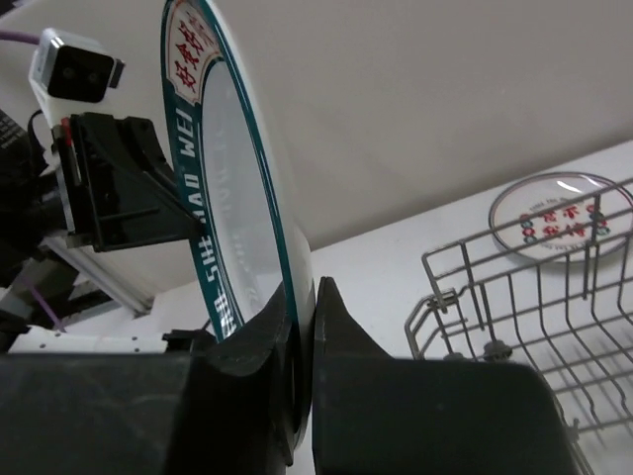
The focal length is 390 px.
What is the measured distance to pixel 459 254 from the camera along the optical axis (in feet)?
2.066

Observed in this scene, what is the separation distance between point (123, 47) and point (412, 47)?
0.414 meters

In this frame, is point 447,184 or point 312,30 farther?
point 447,184

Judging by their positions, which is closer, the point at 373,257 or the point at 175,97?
the point at 175,97

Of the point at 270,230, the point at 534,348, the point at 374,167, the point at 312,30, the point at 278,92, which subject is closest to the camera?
the point at 270,230

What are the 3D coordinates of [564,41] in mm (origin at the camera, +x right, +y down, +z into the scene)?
(356, -288, 571)

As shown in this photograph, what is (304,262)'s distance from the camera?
10.9 centimetres

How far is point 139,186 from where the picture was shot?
0.892ft

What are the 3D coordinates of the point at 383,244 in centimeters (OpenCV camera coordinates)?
(10.7, 1.9, 71.8)

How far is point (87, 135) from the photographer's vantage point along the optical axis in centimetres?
27.4

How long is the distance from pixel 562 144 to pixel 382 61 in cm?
36.8

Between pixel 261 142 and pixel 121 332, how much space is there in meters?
0.872

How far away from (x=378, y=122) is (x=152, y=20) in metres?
0.357

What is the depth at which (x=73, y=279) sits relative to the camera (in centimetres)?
108.6

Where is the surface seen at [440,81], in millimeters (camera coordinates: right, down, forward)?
(179, -237, 599)

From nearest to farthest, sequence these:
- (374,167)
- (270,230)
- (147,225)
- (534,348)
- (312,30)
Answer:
(270,230) → (147,225) → (534,348) → (312,30) → (374,167)

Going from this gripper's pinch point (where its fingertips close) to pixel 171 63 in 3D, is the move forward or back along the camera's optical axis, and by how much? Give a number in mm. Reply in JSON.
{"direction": "forward", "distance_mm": 51}

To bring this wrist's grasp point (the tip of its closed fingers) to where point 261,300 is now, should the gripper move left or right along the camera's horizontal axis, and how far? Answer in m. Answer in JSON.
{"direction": "left", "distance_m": 0.030}

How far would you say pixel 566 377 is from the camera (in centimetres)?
44.3

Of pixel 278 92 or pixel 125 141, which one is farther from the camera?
pixel 278 92

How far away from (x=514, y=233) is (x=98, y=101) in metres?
0.581

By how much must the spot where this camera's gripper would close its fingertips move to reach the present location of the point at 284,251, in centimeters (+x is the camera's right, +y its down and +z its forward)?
(-0.5, -1.4, -4.5)

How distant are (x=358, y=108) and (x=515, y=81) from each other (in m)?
0.251

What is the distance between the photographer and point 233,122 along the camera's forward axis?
18.8cm

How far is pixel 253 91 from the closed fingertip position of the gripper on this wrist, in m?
0.074

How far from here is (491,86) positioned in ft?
1.996

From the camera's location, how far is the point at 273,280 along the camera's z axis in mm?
204
